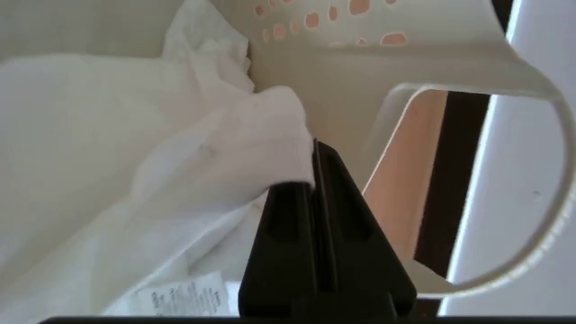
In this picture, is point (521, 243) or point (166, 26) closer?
point (166, 26)

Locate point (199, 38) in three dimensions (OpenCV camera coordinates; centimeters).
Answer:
(-11.0, -16.3, 37.6)

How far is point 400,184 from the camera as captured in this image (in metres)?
0.662

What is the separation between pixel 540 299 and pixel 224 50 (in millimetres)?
653

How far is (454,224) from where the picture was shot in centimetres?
64.2

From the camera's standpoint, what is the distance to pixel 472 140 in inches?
23.72

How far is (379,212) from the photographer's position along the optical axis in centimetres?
64.5

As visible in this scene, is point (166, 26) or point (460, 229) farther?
point (460, 229)

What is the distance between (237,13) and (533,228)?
59.8 cm

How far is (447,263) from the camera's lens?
65.7 centimetres

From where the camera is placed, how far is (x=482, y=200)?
58.6cm

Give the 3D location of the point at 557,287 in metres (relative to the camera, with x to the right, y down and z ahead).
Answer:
(0.450, 0.202, 0.479)

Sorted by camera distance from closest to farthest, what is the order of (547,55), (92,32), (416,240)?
(92,32)
(547,55)
(416,240)

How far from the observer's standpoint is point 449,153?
2.122ft

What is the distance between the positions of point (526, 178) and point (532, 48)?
23.2 centimetres

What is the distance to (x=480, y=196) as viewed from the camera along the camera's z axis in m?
0.591

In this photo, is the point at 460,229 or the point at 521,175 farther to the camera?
the point at 460,229

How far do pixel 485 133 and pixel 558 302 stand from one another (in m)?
0.310

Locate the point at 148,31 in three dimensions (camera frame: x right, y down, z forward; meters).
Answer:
(-0.175, -0.170, 0.373)

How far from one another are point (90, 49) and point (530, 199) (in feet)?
2.351

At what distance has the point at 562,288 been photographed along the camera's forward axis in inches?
18.68

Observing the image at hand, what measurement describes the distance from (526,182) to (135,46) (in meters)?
0.665

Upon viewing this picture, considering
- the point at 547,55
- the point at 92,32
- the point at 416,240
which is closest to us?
the point at 92,32
